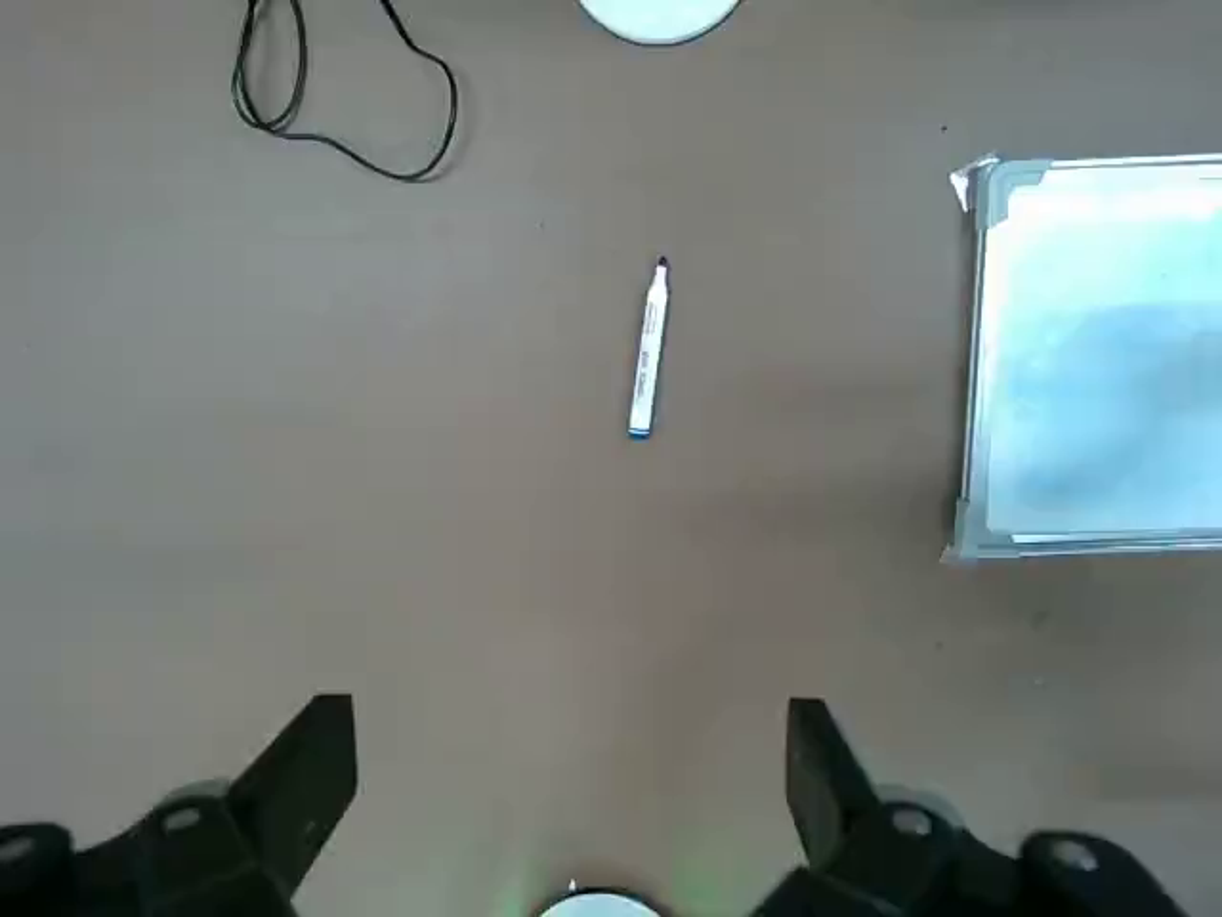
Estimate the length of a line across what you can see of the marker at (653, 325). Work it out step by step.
Physical span ≈ 13.8 cm
Edge pixels: (638, 439), (662, 257)
Span in pixels = sqrt((662 - 638)^2 + (439 - 257)^2) = 184 px
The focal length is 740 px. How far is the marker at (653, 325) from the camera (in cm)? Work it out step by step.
Distance from the camera = focal length * physical span / span in pixels = 740 * 13.8 / 184 = 55.5 cm
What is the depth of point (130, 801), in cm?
66.1
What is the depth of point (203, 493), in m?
0.60
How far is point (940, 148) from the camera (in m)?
0.54
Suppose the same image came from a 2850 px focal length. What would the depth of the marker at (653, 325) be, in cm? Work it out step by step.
Distance from the camera = focal length * physical span / span in pixels = 2850 * 13.8 / 184 = 213.8 cm
